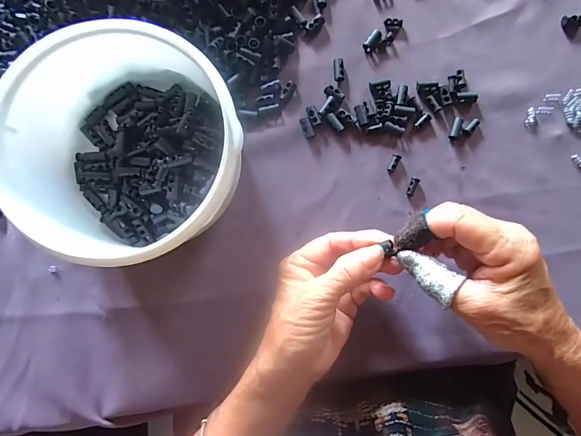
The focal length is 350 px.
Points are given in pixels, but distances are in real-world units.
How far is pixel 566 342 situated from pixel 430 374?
0.206 meters

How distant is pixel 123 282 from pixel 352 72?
270 mm

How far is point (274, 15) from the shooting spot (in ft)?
0.995

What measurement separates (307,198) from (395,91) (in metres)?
0.123

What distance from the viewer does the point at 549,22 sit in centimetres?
29.1

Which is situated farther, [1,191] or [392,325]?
[392,325]

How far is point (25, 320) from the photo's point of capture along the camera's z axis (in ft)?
1.022

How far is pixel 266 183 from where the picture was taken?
1.001ft

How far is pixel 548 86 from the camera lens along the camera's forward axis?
0.287 m

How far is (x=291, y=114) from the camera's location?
0.309 metres

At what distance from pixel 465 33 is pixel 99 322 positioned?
41.0 cm

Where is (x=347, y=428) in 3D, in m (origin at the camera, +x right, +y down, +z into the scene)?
(0.048, 0.172, 0.279)

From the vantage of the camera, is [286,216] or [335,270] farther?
[286,216]

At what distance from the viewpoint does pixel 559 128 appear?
28.6cm

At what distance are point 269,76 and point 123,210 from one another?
0.168m

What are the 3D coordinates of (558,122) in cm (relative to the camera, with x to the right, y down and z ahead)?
(24.1, -8.6, 28.6)

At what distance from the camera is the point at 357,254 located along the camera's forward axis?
0.229 m

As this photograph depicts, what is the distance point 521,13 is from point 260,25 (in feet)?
0.777

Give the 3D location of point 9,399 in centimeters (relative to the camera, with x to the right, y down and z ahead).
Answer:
(-22.9, 15.0, 31.2)

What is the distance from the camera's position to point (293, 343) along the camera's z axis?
0.751 ft
